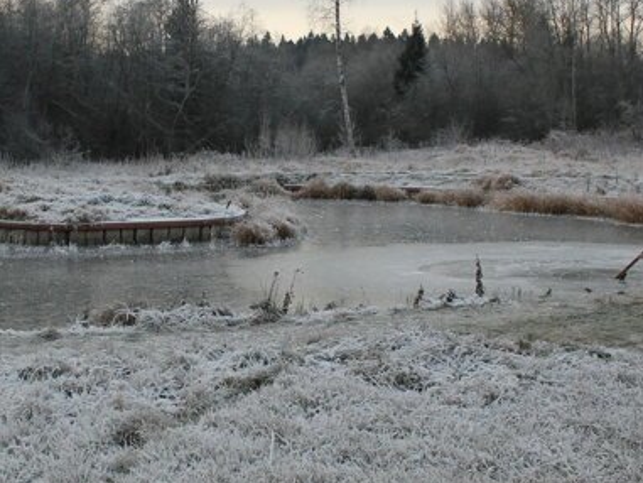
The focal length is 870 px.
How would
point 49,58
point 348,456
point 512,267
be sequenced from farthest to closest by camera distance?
1. point 49,58
2. point 512,267
3. point 348,456

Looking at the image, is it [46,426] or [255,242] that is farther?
[255,242]

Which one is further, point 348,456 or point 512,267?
point 512,267

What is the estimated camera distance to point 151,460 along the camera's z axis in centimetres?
323

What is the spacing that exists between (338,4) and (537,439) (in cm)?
2371

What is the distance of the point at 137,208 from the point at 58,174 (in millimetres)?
6331

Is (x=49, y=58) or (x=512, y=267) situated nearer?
(x=512, y=267)

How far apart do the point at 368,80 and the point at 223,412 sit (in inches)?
1312

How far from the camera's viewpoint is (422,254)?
10993 mm

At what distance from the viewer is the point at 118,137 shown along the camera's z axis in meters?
29.1

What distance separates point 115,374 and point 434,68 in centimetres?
3421

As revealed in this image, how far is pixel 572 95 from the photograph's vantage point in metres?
34.7

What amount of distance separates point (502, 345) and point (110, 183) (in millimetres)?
12919

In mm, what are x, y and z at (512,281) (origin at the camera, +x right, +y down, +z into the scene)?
(1850, 379, 8892)

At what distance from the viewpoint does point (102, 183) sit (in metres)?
16.5

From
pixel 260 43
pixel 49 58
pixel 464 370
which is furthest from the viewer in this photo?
pixel 260 43

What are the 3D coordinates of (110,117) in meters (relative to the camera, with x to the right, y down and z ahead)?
(-7.29, -4.29, 29.23)

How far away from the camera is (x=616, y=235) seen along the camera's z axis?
13.1 meters

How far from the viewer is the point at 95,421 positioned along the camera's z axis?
11.8 feet

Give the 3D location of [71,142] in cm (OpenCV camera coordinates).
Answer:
(-806, -318, 2718)

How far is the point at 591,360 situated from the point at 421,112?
30989mm

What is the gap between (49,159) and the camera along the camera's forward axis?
76.2ft

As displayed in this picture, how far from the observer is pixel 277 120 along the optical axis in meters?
32.0
